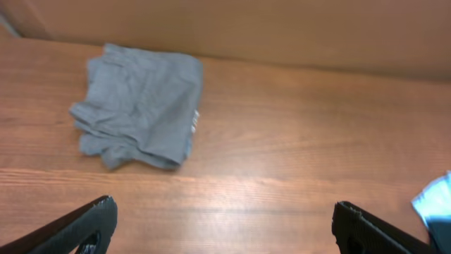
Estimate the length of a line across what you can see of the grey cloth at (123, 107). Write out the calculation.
Real size ≈ 25.6 cm
Edges: (81, 102), (195, 117)
Size in the image = √((195 − 81)² + (117 − 102)²) = 115 px
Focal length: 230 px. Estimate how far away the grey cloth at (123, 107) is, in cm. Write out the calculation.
Depth = focal length × real size / size in the image = 230 × 25.6 / 115 = 51.2 cm
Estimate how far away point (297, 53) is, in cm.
69.1
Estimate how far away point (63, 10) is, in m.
0.57
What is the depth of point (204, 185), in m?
0.54
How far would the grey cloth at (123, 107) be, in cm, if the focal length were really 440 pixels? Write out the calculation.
Depth = focal length × real size / size in the image = 440 × 25.6 / 115 = 97.9 cm
